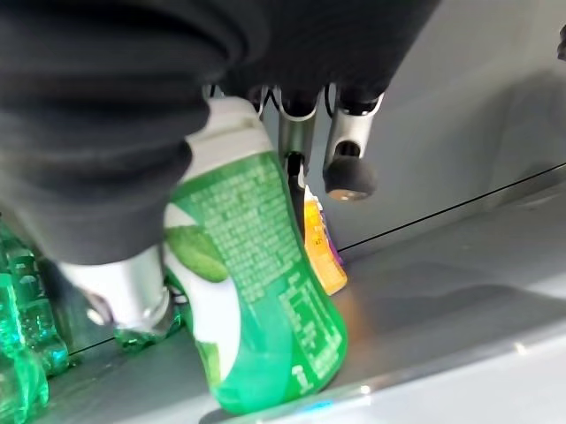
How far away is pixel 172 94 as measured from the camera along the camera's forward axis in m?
0.051

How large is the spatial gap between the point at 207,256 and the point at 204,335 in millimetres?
23

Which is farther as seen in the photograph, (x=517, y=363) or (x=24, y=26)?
(x=517, y=363)

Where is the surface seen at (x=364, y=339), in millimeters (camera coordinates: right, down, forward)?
(34, 41, 101)

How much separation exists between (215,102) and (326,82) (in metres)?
0.030

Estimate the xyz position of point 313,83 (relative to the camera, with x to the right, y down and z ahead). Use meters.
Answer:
(0.012, -0.037, 0.074)

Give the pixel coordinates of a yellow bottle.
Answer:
(320, 252)

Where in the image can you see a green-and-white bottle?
[257, 283]

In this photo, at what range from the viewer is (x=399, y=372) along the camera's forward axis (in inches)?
2.88

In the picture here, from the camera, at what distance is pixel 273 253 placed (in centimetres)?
7.9

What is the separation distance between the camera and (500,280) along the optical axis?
0.105m

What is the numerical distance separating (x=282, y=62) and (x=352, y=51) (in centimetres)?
1.6

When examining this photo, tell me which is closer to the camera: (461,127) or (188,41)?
(188,41)

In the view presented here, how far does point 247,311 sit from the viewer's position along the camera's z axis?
7.8 centimetres

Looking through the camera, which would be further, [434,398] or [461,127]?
[461,127]

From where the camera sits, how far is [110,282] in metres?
0.072

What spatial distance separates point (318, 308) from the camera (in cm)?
8.4

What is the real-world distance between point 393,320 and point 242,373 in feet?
0.206

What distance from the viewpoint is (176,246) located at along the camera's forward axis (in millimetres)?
76
